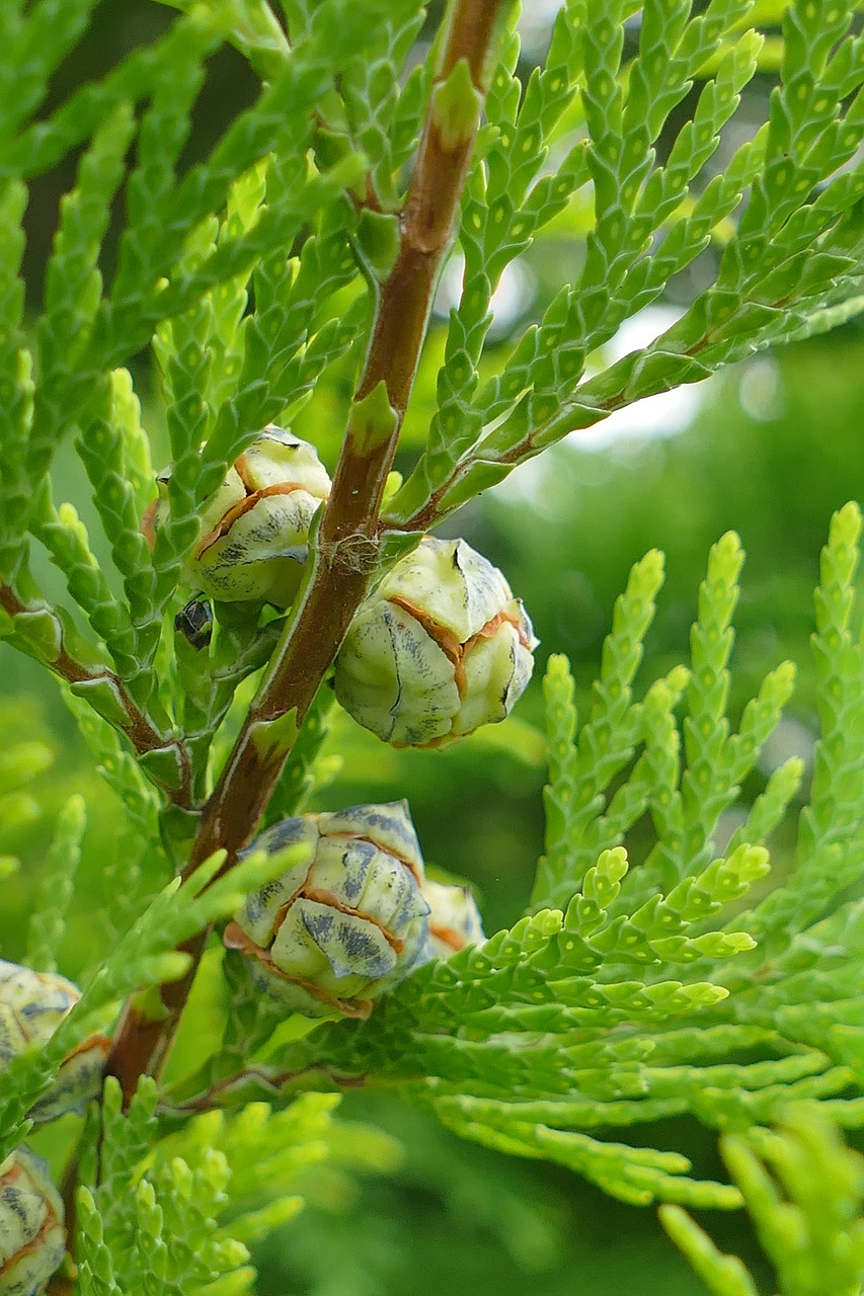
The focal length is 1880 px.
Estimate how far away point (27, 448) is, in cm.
7.7
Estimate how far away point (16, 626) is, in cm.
8.2
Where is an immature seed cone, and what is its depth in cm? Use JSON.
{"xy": [338, 910], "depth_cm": 8.4}
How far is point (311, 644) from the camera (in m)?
0.084
